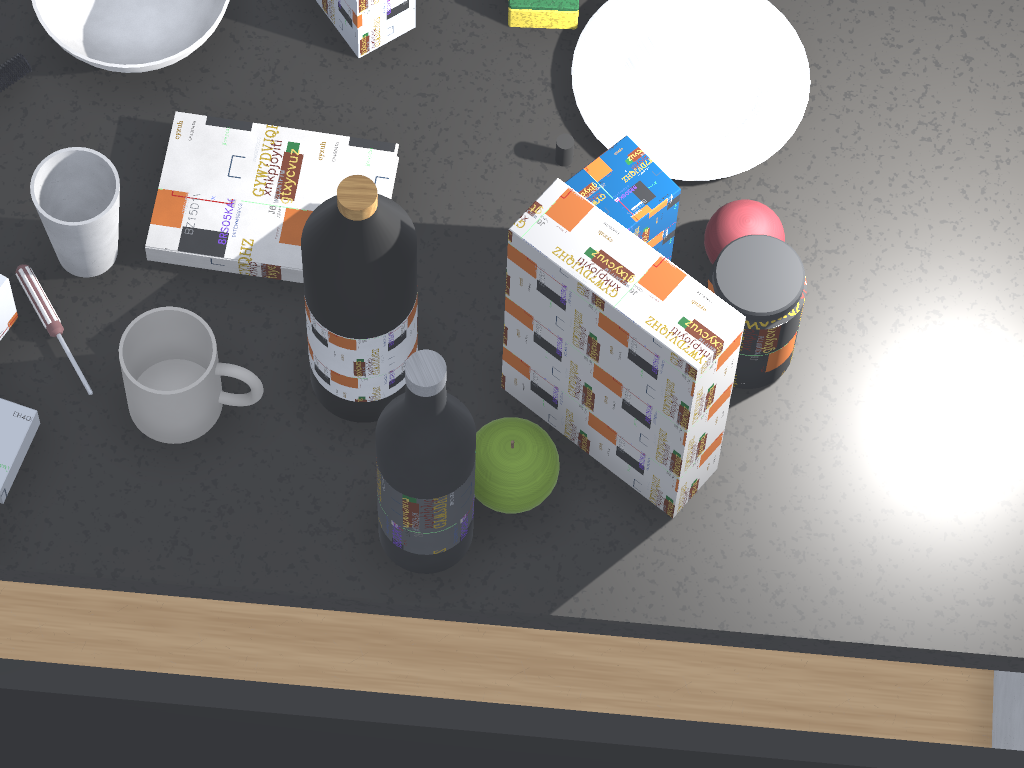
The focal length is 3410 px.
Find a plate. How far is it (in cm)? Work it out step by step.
Pixel: (692, 82)
Edge pixels: (573, 90), (809, 90)
Size in pixels = 809 - 573 = 236 px
True size ≈ 20.1 cm
Depth = focal length · true size / size in pixels = 3410 · 20.1 / 236 = 290.4 cm
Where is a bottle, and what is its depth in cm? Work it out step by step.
Pixel: (359, 299)
Edge pixels: (305, 299), (416, 298)
Size in pixels = √((416 - 305)² + (299 - 298)²) = 111 px
True size ≈ 8.5 cm
Depth = focal length · true size / size in pixels = 3410 · 8.5 / 111 = 261.1 cm
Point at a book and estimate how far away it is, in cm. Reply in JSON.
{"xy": [252, 192], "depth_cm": 283.6}
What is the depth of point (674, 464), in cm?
265.6
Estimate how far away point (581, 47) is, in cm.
291.1
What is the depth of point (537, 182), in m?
2.87
